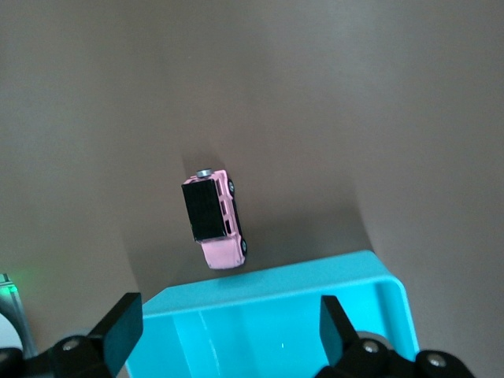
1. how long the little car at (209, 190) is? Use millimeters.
127 mm
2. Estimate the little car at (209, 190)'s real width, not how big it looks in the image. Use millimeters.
60 mm
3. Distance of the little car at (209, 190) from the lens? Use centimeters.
35.3 cm
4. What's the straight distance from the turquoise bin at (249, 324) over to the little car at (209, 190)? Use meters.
0.203 m
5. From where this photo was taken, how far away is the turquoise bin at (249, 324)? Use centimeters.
42.1 cm
